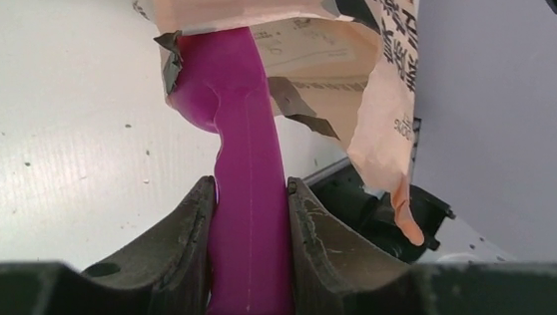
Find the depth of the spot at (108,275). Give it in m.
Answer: 0.070 meters
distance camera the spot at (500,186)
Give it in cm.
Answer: 74.7 centimeters
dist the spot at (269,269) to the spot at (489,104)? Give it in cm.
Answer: 71.1 centimeters
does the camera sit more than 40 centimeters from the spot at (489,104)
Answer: yep
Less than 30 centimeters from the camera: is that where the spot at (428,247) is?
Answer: nope
